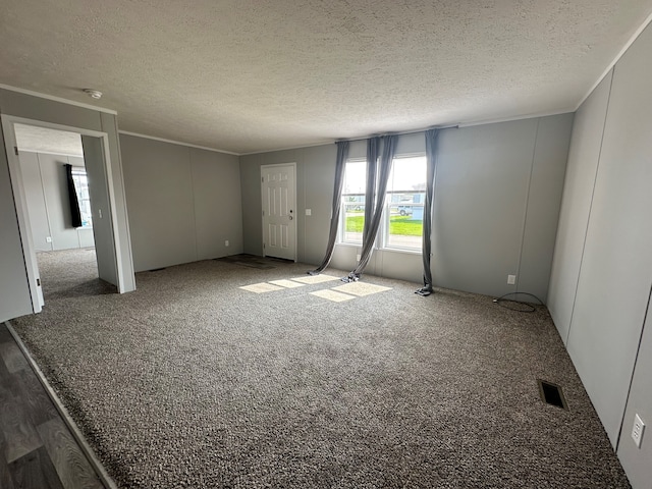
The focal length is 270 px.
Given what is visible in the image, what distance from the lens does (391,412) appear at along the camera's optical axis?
1.71m

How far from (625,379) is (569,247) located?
1.59 meters

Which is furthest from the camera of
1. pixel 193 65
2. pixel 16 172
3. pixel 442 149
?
pixel 442 149

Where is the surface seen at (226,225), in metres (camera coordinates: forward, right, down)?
(6.31, -2.32, -0.44)

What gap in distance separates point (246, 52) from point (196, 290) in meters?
3.16

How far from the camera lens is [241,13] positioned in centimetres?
157

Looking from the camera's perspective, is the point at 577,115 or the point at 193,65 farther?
the point at 577,115

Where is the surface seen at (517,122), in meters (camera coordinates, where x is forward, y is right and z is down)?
(3.38, 2.39, -1.52)

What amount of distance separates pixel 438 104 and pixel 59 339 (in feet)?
14.7

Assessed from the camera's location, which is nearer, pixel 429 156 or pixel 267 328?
pixel 267 328

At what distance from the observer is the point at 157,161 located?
4926mm

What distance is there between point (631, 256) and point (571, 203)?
160 centimetres

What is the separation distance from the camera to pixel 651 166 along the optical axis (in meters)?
1.41

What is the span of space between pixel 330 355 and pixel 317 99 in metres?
2.57

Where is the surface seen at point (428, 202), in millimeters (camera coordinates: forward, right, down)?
(3930, 1488, -614)

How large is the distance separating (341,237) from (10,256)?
4.32m

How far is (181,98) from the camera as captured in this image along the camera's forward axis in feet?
9.45

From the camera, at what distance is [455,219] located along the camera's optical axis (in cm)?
389

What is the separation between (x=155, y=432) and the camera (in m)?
1.54

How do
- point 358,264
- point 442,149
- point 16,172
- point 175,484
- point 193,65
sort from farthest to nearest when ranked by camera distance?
point 358,264
point 442,149
point 16,172
point 193,65
point 175,484

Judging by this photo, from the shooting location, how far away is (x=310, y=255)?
561cm

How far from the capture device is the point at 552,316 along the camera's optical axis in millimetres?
3055

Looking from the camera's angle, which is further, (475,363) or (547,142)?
(547,142)
